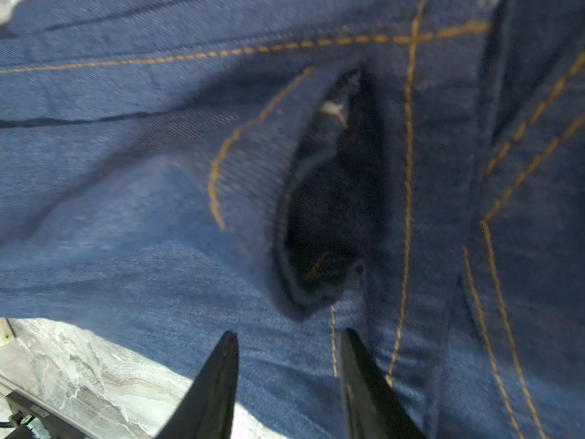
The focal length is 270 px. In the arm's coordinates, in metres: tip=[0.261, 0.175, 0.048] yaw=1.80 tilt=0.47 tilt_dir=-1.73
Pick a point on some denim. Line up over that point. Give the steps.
Denim: pixel (160, 65)
Going straight down, the gripper lands at: (316, 305)
Gap right in the image: about -0.061 m
Gap up in the image: about 0.088 m
Image right, in the arm's axes = (cos(yaw), sin(yaw)) = (cos(1.80), sin(1.80)) = (-0.227, 0.974)
Image up, in the arm's axes = (-sin(yaw), cos(yaw)) = (-0.974, -0.227)
Move = gap right * image right + gap up * image up = -0.061 * (-0.227, 0.974) + 0.088 * (-0.974, -0.227) = (-0.072, -0.079) m
Goal = tip + move = (0.261, 0.175) + (-0.072, -0.079) = (0.189, 0.096) m
Length of the move = sqrt((-0.072)^2 + (-0.079)^2) = 0.107 m
Lined up before moving (within 0.02 m)? 0.107 >= 0.02, so no
